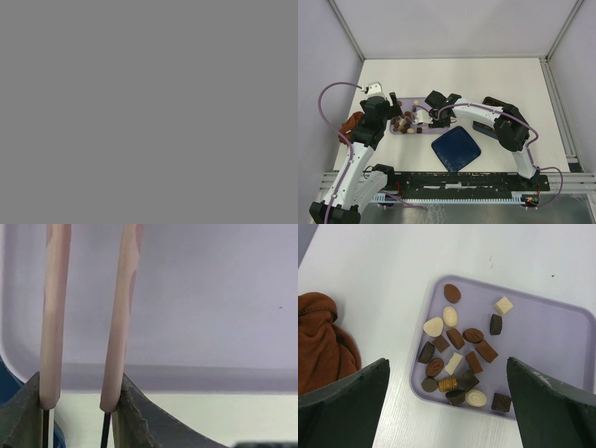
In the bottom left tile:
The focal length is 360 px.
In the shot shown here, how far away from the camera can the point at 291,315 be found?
0.220 meters

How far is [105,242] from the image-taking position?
16.3 cm

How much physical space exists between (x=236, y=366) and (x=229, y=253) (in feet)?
0.242

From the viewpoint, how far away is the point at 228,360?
0.224m

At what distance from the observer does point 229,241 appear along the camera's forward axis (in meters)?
0.183

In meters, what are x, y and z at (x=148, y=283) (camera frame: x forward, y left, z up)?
(0.181, 0.001, 0.026)

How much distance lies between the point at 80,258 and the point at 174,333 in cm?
6.9

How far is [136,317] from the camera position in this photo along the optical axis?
0.189 meters

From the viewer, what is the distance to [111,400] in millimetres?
113

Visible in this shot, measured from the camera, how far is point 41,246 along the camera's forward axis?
0.506 ft

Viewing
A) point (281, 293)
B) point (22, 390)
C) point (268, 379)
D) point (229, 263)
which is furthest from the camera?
point (268, 379)

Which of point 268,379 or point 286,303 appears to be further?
point 268,379

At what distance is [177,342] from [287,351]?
0.073 m

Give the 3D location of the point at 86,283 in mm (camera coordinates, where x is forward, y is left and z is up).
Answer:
(171, 31, 25)

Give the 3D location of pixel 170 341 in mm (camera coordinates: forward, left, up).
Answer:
(204, -11, -3)

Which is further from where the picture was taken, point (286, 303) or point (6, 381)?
point (286, 303)

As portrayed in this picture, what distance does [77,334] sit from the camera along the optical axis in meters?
0.183

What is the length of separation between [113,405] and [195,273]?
9.7cm

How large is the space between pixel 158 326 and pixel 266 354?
7.6cm

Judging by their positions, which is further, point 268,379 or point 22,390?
point 268,379

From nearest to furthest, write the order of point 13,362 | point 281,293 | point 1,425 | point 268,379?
point 1,425 < point 13,362 < point 281,293 < point 268,379

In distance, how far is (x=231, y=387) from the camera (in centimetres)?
23.1
